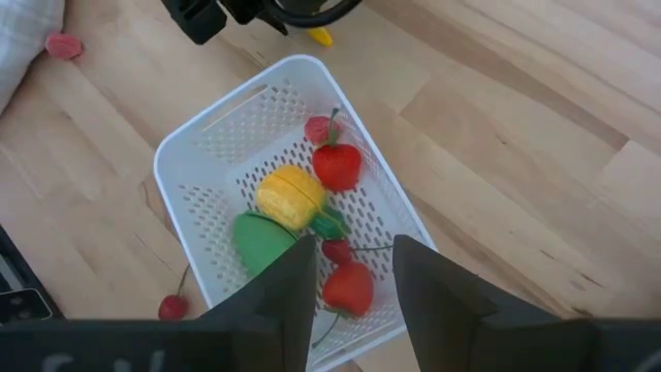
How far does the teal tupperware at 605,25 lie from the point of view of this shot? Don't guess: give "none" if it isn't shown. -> none
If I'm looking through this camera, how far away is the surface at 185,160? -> 274 mm
